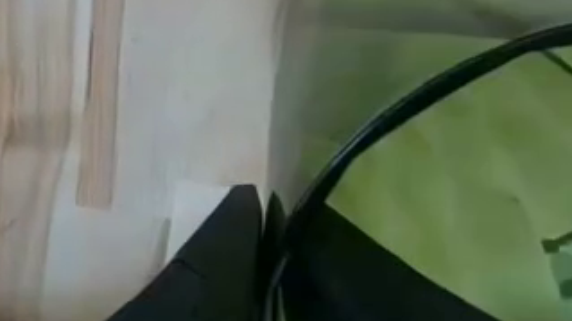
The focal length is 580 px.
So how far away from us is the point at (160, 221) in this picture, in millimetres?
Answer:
Estimated at 269 mm.
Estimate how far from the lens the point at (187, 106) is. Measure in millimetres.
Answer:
241 mm, roughly.
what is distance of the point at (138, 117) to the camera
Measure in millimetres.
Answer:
Roughly 242 mm from the viewpoint.
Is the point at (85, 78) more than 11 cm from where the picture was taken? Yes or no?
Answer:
yes
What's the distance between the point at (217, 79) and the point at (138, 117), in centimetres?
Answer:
Around 3.8 cm.
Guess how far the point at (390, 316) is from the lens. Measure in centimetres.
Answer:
Looks like 6.4 cm.
